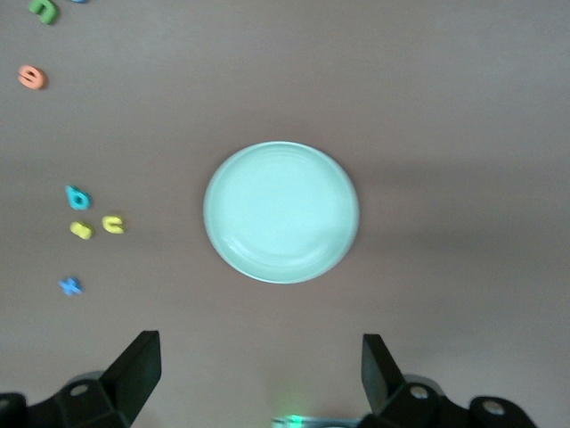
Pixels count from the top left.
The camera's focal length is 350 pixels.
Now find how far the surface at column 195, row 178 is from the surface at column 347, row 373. It comes to 16 in.
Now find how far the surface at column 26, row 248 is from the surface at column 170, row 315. It comes to 9 in.
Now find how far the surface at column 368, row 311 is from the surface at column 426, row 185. It comes to 8 in.
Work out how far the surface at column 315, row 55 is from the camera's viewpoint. Around 16 in.
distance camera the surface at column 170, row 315 Around 21 in.
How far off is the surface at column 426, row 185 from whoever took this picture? Depth: 18 in.
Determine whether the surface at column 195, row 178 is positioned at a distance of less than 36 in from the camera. yep
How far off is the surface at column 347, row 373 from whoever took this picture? Roughly 23 in from the viewpoint.
